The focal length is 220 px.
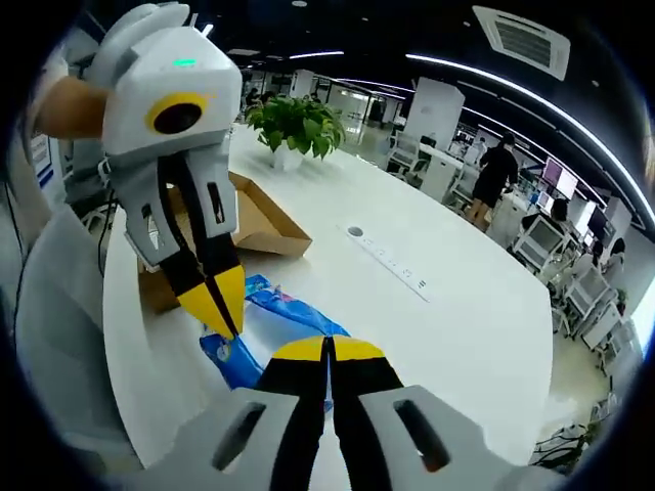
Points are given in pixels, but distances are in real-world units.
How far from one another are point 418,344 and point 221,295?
0.324 meters

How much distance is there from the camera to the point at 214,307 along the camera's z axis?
115 mm

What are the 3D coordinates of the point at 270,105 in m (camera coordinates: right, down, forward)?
(-0.198, -0.468, 0.616)

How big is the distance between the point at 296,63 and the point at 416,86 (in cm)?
365.6

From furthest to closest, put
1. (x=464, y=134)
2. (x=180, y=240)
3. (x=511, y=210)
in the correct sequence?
1. (x=464, y=134)
2. (x=511, y=210)
3. (x=180, y=240)

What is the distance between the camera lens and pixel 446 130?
433.9 cm

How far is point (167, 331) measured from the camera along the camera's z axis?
0.772 feet

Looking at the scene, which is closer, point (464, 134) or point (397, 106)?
point (464, 134)

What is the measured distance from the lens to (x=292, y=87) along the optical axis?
5441mm

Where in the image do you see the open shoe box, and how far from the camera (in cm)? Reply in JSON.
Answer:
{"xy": [246, 219], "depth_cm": 44.3}

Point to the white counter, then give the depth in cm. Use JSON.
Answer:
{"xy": [440, 327], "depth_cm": 34.8}

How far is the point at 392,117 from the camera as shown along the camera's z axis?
5398 mm

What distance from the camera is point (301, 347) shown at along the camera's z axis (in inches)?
3.64

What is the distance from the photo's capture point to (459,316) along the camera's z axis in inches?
14.82

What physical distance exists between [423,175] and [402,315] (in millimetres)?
3171

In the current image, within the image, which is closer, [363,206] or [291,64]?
[363,206]

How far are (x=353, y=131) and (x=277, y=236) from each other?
6.005 metres

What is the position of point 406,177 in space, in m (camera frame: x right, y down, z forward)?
(1.269, -1.045, 3.220)

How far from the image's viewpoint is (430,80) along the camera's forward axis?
3918 millimetres
